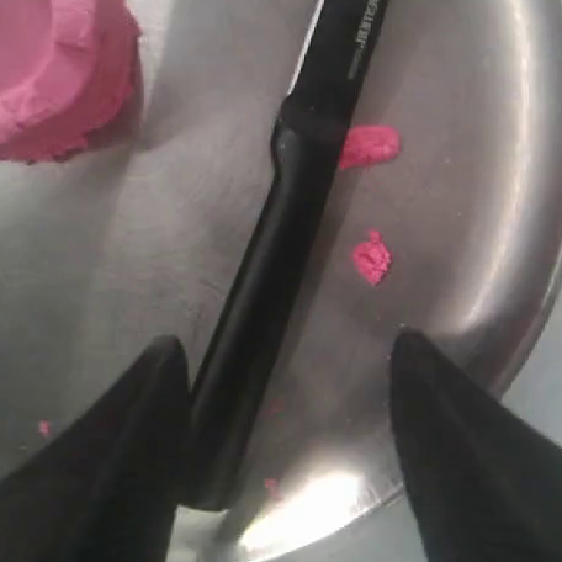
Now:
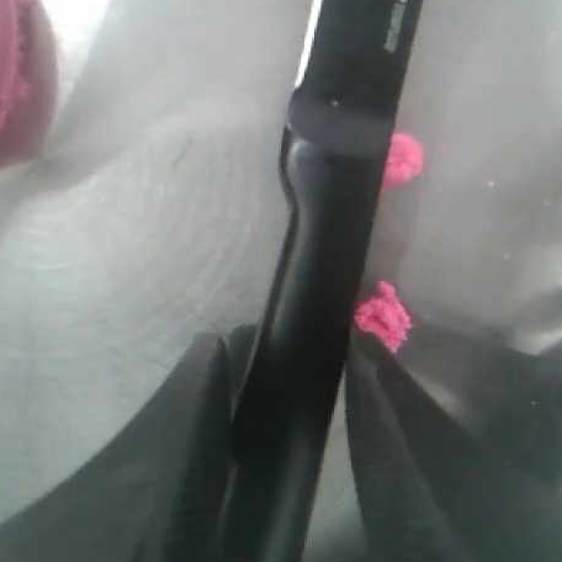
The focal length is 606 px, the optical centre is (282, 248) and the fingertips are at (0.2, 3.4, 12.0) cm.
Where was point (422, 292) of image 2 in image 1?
[399, 237]
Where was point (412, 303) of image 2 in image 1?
[392, 245]
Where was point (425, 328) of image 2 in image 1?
[401, 262]
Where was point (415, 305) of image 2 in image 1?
[395, 245]
